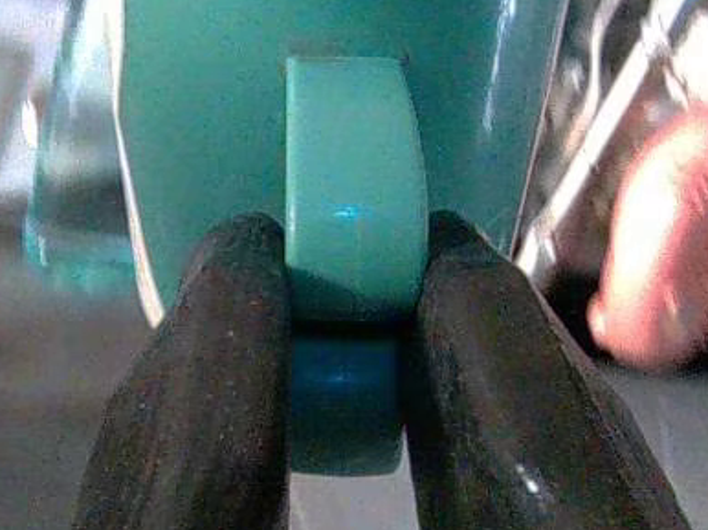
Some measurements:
**How far would I have to move to get from the point at (221, 153) to the point at (402, 413) in a straight line in inches? No need to be exact.**
around 2 inches

**For this image, determine the depth of the point at (642, 145). (in inches) No need to be exact.**
around 16 inches

**More than 3 inches between the camera and the point at (221, 153)?**
yes

**Is the point at (626, 226) at less than 8 inches from the camera?**
no

